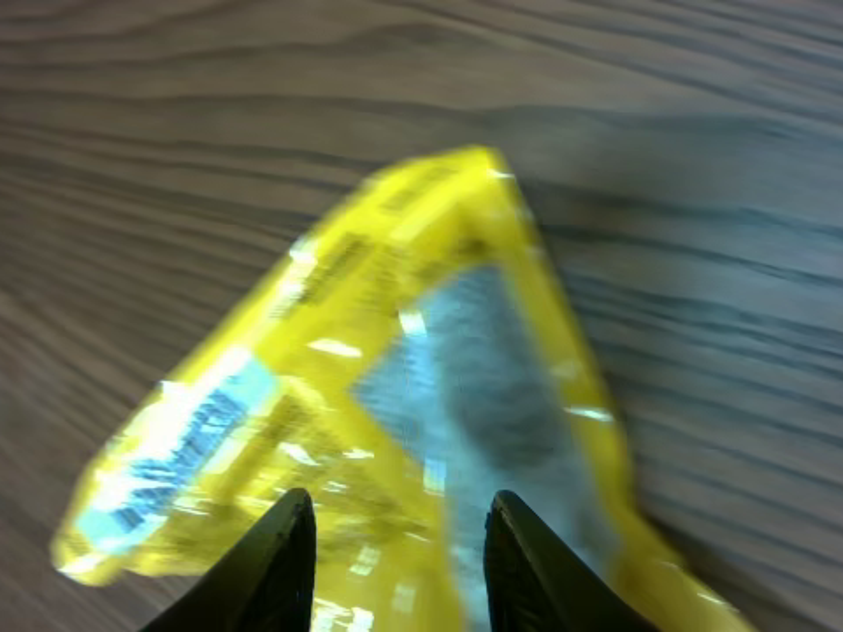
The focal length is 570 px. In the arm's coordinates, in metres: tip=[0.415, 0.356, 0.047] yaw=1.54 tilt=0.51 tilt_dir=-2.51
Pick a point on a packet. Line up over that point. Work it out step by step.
Packet: at (392, 388)
Spot straight below the gripper: (457, 454)
Gap right in the picture ≈ -0.015 m
Gap up in the picture ≈ 0.016 m
Picture right, in the arm's axes = (cos(yaw), sin(yaw)) = (cos(1.54), sin(1.54)) = (0.031, 1.000)
Picture up, in the arm's axes = (-sin(yaw), cos(yaw)) = (-1.000, 0.031)
Move = gap right · picture right + gap up · picture up = -0.015 · (0.031, 1.000) + 0.016 · (-1.000, 0.031) = (-0.016, -0.015) m
New position = tip + move = (0.415, 0.356) + (-0.016, -0.015) = (0.399, 0.341) m
Length of the move = √((-0.016)² + (-0.015)²) = 0.022 m
Lined up to begin with (within 0.02 m)? 0.022 ≥ 0.02, so no
